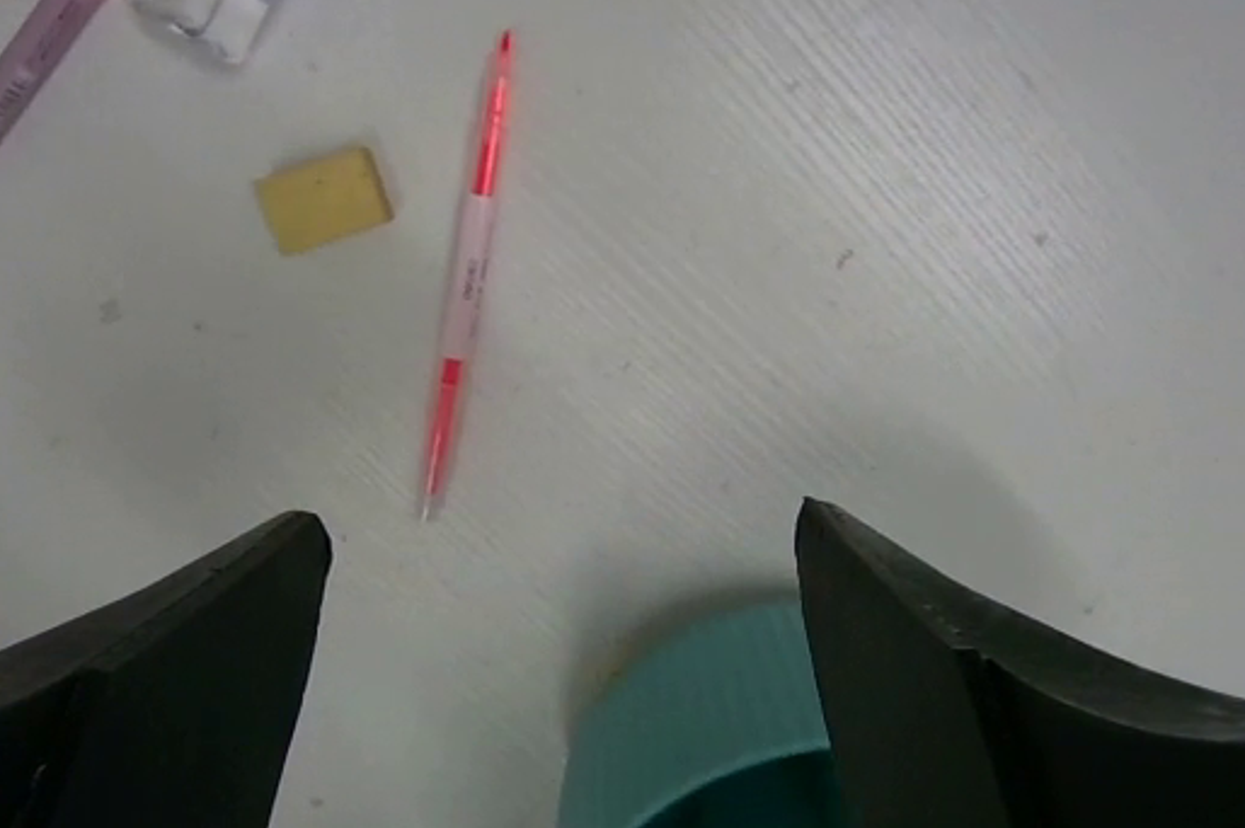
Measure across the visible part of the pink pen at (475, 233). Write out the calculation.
Physical size ≈ 14.8 cm
Edges: (428, 519), (509, 32)
Size in pixels = sqrt((509 - 428)^2 + (519 - 32)^2) = 494 px
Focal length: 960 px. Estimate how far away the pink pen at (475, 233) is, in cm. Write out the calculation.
Depth = focal length * physical size / size in pixels = 960 * 14.8 / 494 = 28.8 cm
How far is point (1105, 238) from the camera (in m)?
0.283
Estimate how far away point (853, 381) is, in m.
0.293
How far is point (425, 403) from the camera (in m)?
0.295
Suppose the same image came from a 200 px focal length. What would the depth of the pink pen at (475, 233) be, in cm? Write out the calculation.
Depth = focal length * physical size / size in pixels = 200 * 14.8 / 494 = 6.0 cm
